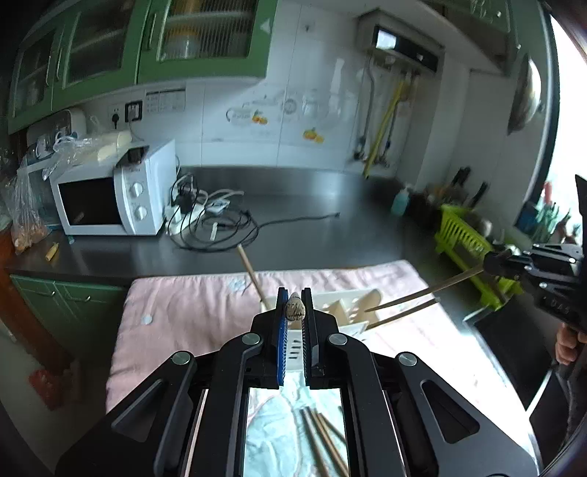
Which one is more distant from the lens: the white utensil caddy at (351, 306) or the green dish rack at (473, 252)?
The more distant is the green dish rack.
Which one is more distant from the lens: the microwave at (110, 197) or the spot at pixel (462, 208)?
The more distant is the spot at pixel (462, 208).
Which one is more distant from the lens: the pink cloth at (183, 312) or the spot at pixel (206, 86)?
The more distant is the spot at pixel (206, 86).
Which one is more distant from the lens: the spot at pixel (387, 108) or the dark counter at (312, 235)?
The more distant is the spot at pixel (387, 108).
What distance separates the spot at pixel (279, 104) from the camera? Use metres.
The depth is 0.812 metres.
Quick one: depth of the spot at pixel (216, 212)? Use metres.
0.782 metres, roughly.
